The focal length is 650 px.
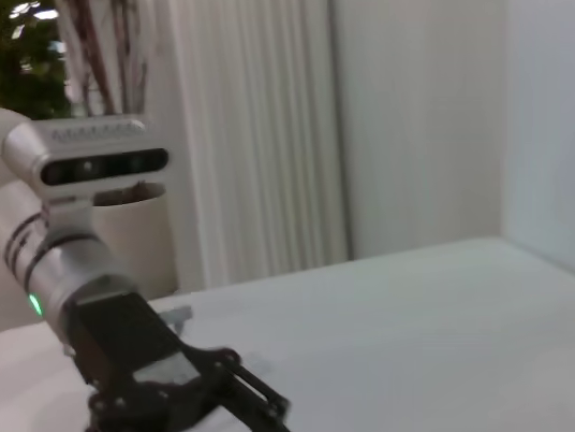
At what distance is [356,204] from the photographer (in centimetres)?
200.3

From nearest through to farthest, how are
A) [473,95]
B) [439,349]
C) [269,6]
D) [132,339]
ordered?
[132,339]
[439,349]
[473,95]
[269,6]

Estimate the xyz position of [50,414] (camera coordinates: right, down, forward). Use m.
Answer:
(-0.187, 0.157, 0.525)

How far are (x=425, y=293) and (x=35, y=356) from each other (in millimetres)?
387

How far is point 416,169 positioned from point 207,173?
769 mm

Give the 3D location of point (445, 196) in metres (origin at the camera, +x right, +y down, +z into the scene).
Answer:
(0.338, -0.042, 1.383)

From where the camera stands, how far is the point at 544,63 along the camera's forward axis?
674 millimetres

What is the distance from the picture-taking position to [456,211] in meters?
1.34

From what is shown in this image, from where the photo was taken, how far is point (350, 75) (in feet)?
6.13

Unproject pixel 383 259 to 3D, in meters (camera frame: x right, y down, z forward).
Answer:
(0.115, 0.052, 0.779)

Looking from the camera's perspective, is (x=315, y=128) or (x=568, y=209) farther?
(x=315, y=128)

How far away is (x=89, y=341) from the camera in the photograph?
38.4cm

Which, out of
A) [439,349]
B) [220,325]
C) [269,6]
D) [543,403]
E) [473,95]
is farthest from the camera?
[269,6]

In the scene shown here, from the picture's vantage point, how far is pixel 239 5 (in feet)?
6.18

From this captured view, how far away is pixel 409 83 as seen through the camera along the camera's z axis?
57.92 inches

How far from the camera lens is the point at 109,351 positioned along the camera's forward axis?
14.58 inches

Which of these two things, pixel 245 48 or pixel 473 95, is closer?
pixel 473 95

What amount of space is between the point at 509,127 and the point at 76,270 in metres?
0.53

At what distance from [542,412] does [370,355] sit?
149 millimetres

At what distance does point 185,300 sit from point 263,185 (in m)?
1.36

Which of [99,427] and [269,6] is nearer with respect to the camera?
[99,427]

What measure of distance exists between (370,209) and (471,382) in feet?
4.59

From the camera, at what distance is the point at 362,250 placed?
2.02 meters
